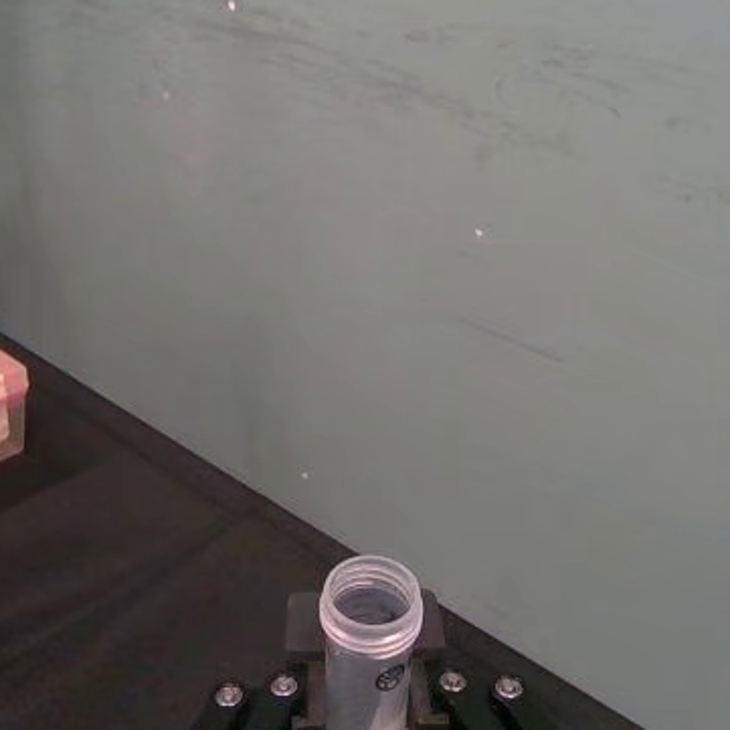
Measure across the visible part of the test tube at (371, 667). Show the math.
Physical span ~ 1.5 cm
Endpoints: (326, 667), (409, 667)
Span in the image = 409 - 326 = 83 px
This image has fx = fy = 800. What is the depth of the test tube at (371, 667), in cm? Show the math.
Depth = focal length * physical span / span in the image = 800 * 1.5 / 83 = 14.5 cm
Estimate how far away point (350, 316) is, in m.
0.831
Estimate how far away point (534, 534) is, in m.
0.788
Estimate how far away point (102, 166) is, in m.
0.972
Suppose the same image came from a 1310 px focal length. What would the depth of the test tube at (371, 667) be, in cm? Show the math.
Depth = focal length * physical span / span in the image = 1310 * 1.5 / 83 = 23.7 cm
